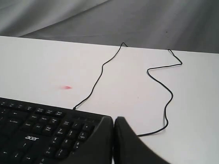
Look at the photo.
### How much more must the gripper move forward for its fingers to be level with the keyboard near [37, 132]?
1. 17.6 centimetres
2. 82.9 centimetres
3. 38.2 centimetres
1

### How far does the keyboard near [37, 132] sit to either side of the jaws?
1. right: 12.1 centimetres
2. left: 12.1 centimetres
2

